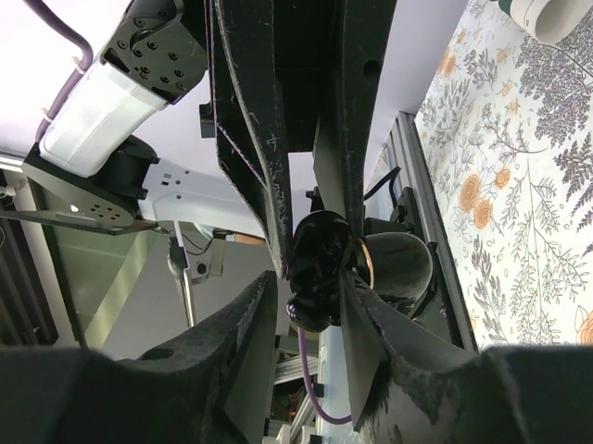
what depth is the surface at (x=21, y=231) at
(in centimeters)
approximately 337.2 centimeters
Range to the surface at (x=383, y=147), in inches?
approximately 30.7 inches
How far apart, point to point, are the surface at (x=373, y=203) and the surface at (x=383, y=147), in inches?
approximately 4.5 inches
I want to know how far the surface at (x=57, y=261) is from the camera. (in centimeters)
approximately 383.1 centimeters
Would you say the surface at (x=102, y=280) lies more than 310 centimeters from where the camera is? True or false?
true
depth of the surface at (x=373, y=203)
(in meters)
approximately 0.760 meters
